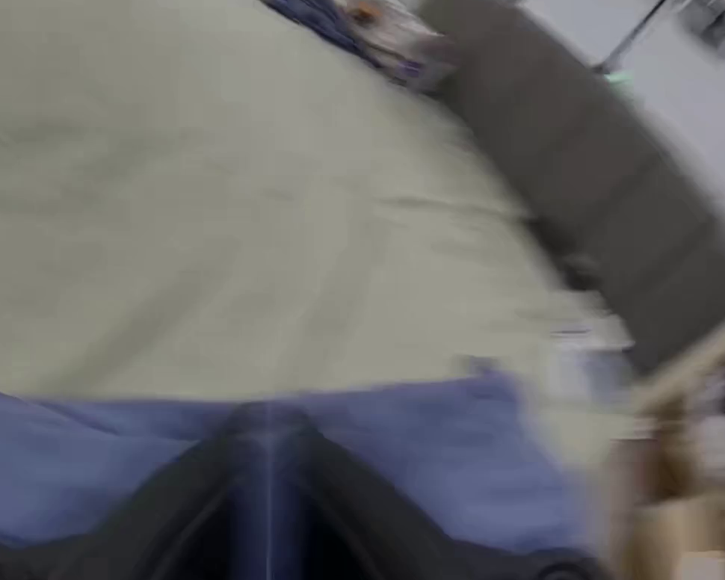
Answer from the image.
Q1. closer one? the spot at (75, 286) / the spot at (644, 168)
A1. The spot at (75, 286)

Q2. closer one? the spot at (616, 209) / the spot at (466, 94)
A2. The spot at (616, 209)

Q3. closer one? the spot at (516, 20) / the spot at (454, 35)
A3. The spot at (516, 20)

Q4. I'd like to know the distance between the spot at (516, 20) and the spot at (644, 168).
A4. 0.499 meters

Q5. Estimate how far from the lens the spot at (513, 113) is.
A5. 0.949 meters

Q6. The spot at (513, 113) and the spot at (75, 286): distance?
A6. 1.002 meters

